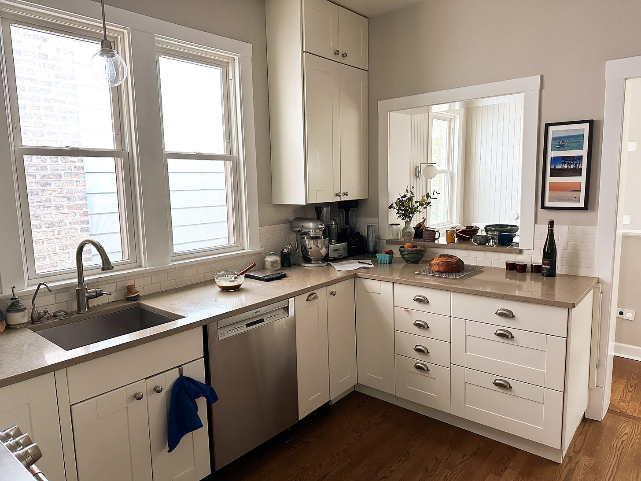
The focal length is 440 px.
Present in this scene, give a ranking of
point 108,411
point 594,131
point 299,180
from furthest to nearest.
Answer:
1. point 299,180
2. point 594,131
3. point 108,411

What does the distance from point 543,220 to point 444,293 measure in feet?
2.87

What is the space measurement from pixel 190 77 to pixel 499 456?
9.72 ft

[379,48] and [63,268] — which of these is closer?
[63,268]

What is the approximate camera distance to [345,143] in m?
3.51

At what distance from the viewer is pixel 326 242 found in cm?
334

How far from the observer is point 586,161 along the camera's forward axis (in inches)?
106

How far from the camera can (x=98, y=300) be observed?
2.41m

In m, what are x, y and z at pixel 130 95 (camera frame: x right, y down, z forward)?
(-1.08, -0.82, 2.53)

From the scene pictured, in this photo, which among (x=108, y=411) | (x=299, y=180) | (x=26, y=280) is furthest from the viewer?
(x=299, y=180)

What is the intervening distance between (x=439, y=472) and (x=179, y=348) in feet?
5.03

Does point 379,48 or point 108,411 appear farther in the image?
point 379,48

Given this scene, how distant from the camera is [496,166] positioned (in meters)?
5.17

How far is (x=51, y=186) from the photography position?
2.29 meters

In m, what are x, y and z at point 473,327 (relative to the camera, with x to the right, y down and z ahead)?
(0.90, 0.51, 2.59)

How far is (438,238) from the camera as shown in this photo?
363 cm

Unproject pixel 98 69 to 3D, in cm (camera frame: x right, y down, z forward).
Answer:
(-88, -68, 177)

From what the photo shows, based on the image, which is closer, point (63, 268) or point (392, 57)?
point (63, 268)

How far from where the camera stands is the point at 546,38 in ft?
9.12

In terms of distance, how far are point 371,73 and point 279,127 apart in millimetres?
979

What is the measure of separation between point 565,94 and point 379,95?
1.39 metres

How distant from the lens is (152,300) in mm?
2525

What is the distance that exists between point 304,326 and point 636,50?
97.3 inches
